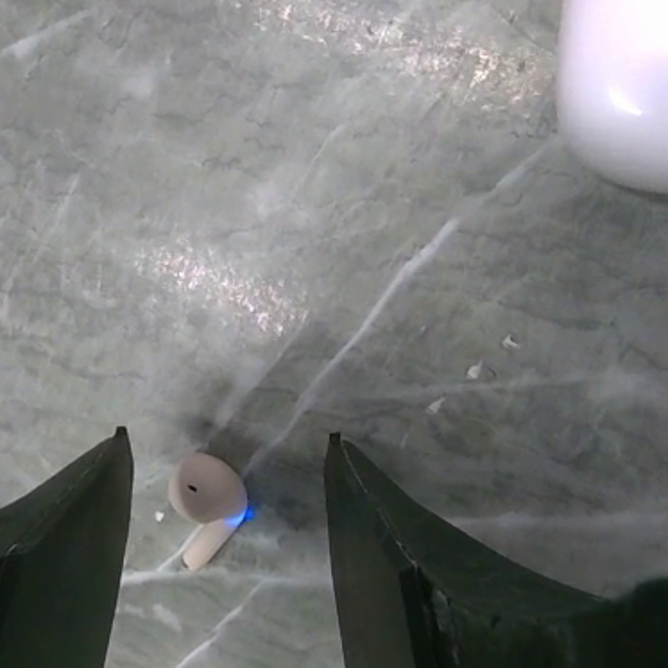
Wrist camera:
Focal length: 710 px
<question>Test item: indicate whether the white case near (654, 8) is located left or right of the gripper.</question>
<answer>Right</answer>
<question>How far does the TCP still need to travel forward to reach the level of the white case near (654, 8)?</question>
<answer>0.014 m</answer>
